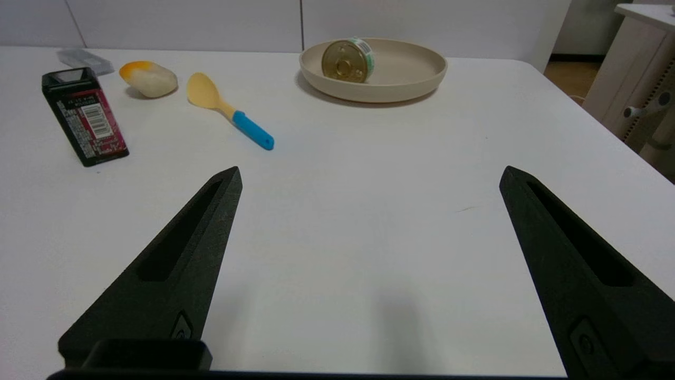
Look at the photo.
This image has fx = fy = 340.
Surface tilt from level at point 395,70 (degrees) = 5 degrees
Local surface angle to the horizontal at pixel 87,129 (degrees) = 89 degrees
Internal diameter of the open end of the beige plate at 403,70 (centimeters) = 20.1 cm
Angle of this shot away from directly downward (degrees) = 52 degrees
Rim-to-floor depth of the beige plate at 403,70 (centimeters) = 2.6 cm
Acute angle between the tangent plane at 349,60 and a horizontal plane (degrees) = 87 degrees
